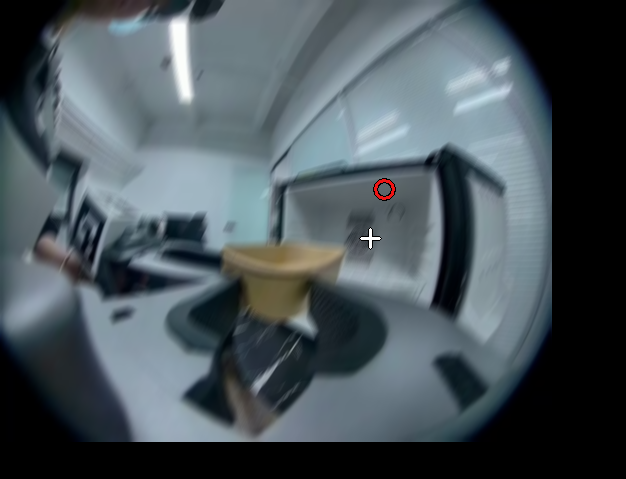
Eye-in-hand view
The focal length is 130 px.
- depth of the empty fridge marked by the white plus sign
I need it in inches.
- 15.2 inches
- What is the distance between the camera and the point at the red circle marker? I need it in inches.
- 10.7 inches
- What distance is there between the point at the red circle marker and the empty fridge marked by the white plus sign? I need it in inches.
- 7.5 inches
